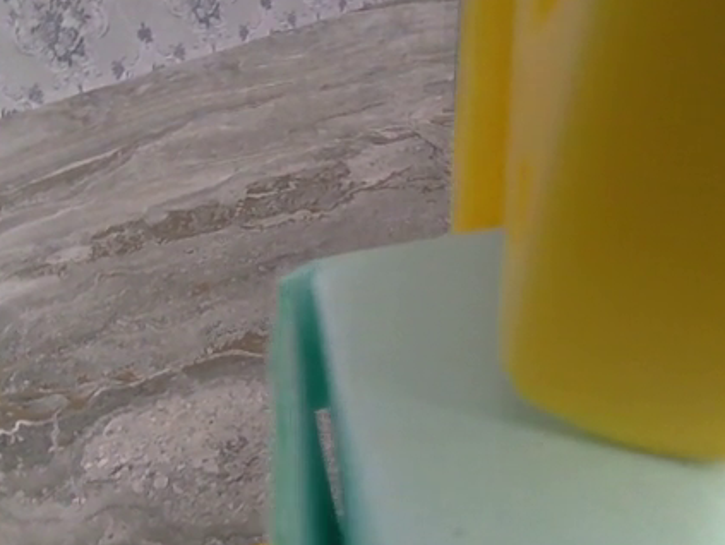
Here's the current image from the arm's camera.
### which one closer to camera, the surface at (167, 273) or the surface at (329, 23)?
The surface at (167, 273).

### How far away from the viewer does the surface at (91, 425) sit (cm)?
19 cm.

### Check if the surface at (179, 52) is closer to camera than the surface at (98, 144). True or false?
False.

